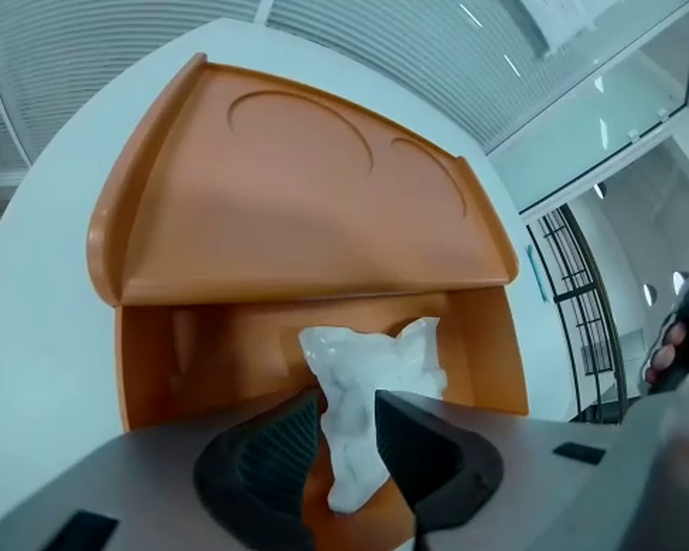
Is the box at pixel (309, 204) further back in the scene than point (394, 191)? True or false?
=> False.
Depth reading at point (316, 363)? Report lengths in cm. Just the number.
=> 12.4
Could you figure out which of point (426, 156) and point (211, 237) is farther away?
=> point (426, 156)
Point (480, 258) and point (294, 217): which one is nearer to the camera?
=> point (294, 217)
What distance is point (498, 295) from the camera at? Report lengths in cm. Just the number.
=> 16.3
